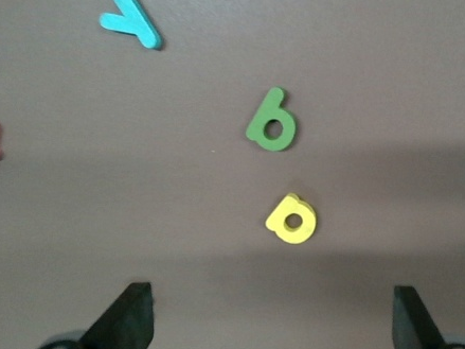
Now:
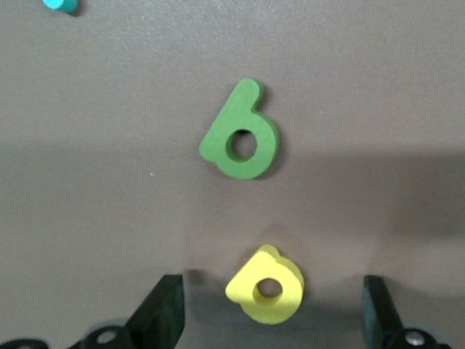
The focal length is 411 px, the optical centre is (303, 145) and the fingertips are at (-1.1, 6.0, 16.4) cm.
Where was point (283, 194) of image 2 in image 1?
[300, 160]
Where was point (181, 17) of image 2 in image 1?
[230, 48]
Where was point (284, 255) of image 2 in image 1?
[302, 199]
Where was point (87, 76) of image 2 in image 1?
[169, 90]
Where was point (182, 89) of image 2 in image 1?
[232, 95]
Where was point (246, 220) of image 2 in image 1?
[277, 177]
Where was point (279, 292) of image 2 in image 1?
[300, 222]
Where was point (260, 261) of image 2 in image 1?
[287, 203]
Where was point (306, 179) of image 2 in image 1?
[315, 151]
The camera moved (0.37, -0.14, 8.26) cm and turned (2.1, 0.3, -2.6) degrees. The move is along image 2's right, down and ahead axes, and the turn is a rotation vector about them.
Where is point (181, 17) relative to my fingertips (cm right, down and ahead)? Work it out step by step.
In image 1: (230, 48)
Lens distortion: small
Without the rotation = (230, 48) rotated by (-2.1, -0.3, 2.6) degrees = (232, 60)
Disparity in x = 232 - 181 = 51 px
Pixels from centre = 232 - 303 = -71 px
Depth = (focal length * move right - pixels from centre * move ahead) / disparity = (411 * 0.37 - (-71) * 8.26) / 51 = (152.07 - (-586.46)) / 51 = 738.53 / 51 = 14.5 cm
Right of the camera = (x - centre x) * depth / focal length = (181 - 303) * 14.5 / 411 = -4.3 cm
Down from the camera = (y - centre y) * depth / focal length = (17 - 145) * 14.5 / 411 = -4.5 cm
Offset = (right, down, depth) - fingertips = (-4.3, -4.5, 14.5) - (-1.1, 6.0, 16.4) = (-3.2, -10.5, -1.9) cm
Is that point where the fingertips would close? no
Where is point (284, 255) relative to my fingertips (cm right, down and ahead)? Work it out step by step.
In image 1: (302, 199)
Lens distortion: small
Without the rotation = (302, 199) rotated by (-2.1, -0.3, 2.6) degrees = (297, 214)
Disparity in y = 214 - 255 = -41 px
Pixels from centre = 214 - 145 = 69 px
Depth = (focal length * move down - pixels from centre * move ahead) / disparity = (411 * (-0.14) - 69 * 8.26) / (-41) = (-57.54 - 569.94) / (-41) = -627.48 / (-41) = 15.3 cm
Right of the camera = (x - centre x) * depth / focal length = (284 - 303) * 15.3 / 411 = -0.7 cm
Down from the camera = (y - centre y) * depth / focal length = (255 - 145) * 15.3 / 411 = 4.1 cm
Offset = (right, down, depth) - fingertips = (-0.7, 4.1, 15.3) - (-1.1, 6.0, 16.4) = (0.4, -1.9, -1.1) cm
Is that point where the fingertips would close? no
